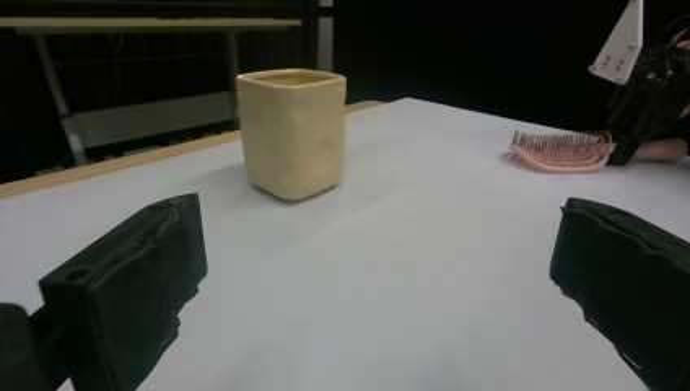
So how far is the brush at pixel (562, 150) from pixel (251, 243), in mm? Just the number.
397
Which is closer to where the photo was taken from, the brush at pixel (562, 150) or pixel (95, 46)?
brush at pixel (562, 150)
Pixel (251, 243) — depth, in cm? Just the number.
27.9
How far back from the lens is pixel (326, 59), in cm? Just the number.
258.8
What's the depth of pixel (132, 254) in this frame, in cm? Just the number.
6.5
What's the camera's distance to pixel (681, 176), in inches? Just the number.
16.8
